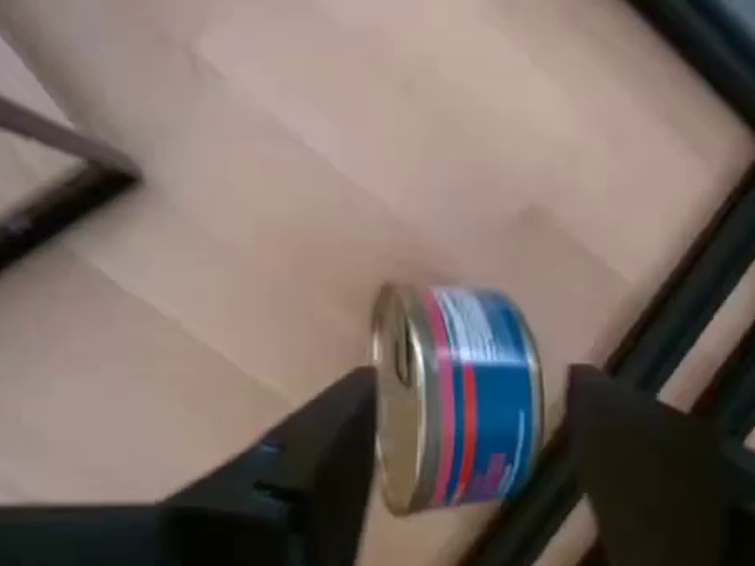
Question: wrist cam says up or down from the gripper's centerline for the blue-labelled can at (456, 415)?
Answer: down

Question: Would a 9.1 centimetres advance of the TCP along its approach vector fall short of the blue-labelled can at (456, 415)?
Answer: no

